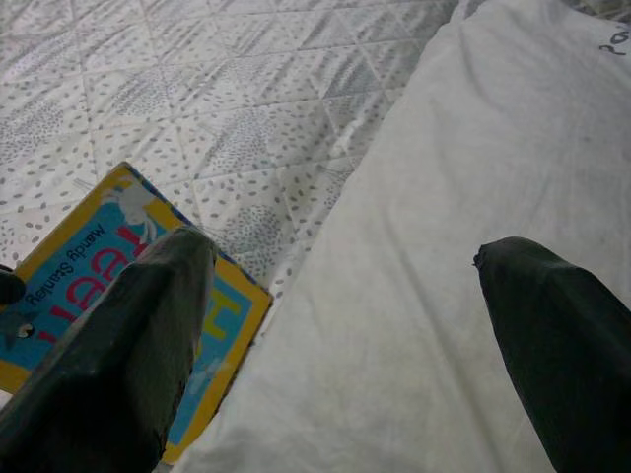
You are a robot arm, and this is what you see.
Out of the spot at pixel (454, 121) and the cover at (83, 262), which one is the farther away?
The spot at pixel (454, 121).
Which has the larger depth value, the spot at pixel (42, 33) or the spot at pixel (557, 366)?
The spot at pixel (42, 33).
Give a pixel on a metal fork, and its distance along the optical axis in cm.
Not visible.
